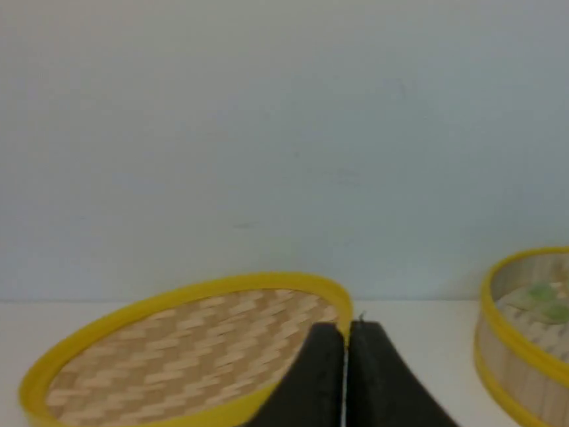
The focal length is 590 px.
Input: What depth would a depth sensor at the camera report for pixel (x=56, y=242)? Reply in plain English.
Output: 0.603 metres, roughly.
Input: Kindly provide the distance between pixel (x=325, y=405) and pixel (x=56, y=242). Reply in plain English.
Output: Just about 0.567 metres.
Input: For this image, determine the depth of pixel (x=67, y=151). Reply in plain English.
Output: That's 0.562 metres.
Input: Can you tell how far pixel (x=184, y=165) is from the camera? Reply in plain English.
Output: That's 0.572 metres.
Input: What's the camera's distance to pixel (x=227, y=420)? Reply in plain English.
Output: 0.364 metres, roughly.
